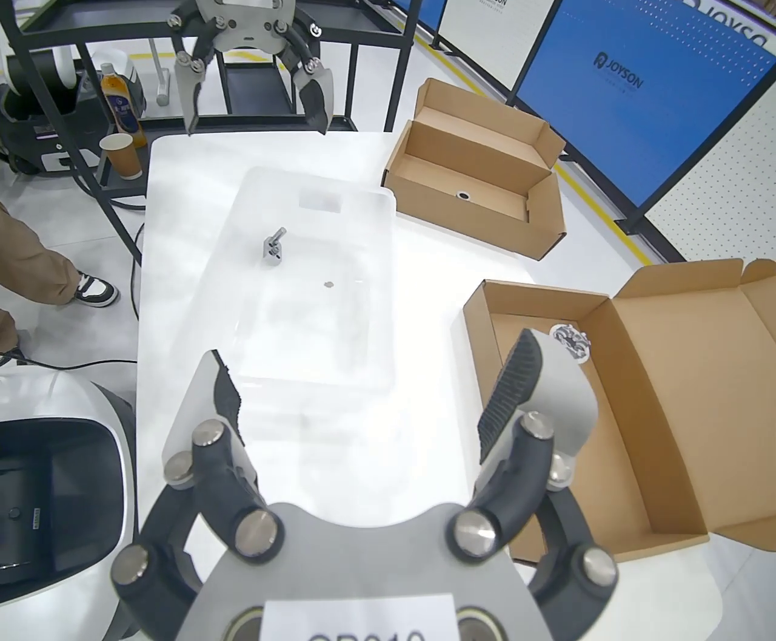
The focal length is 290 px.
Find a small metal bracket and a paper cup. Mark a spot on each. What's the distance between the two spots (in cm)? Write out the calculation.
Small metal bracket: pixel (274, 247), depth ≈ 42.3 cm
Paper cup: pixel (120, 156), depth ≈ 69.7 cm
Offset across the image ≈ 60.5 cm
Depth offset = 69.7 - 42.3 = 27.4 cm
Total distance = sqrt(offset across the image^2 + depth offset^2) = sqrt(60.5^2 + 27.4^2) = 66.4 cm
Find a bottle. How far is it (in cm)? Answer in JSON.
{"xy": [117, 103], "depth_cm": 71.7}
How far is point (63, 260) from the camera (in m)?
0.858
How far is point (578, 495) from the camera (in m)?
0.328
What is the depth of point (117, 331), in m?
0.933
